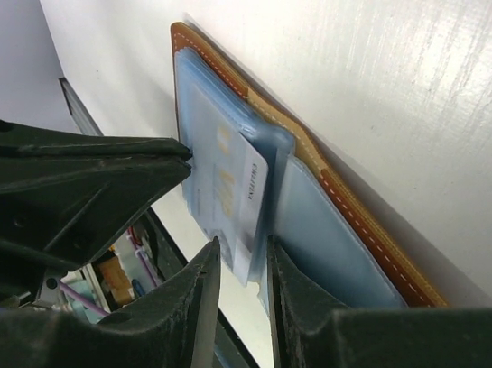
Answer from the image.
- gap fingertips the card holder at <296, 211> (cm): 3.8
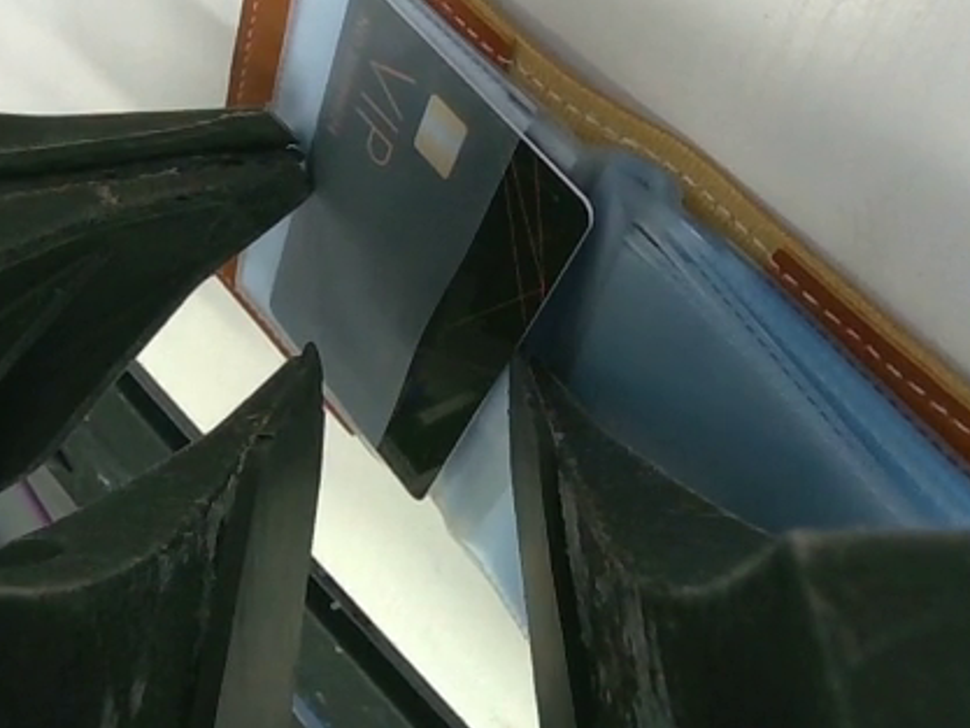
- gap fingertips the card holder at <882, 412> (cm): 7.2
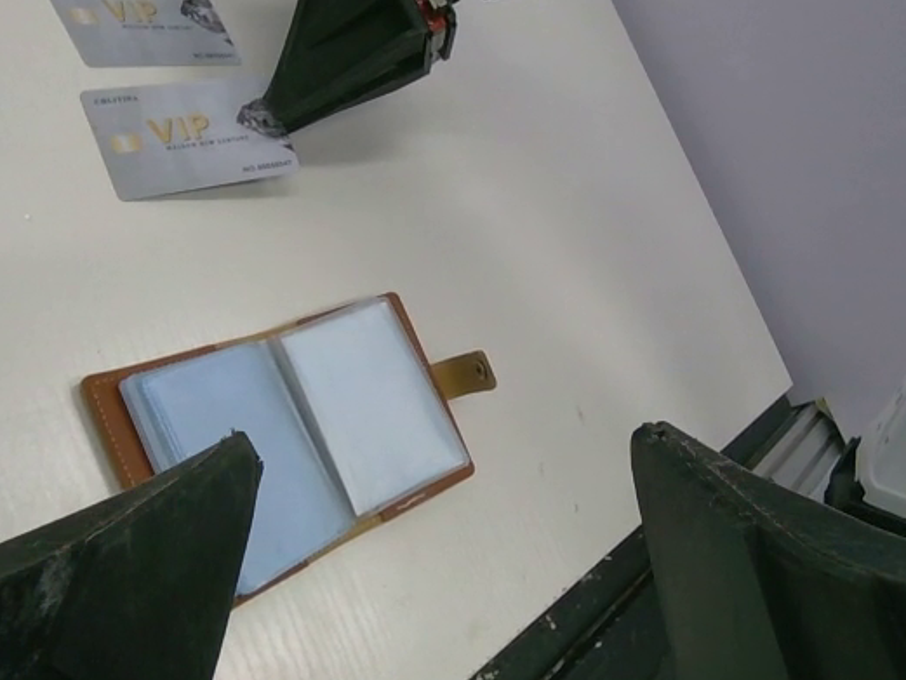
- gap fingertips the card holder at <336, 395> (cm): 17.7
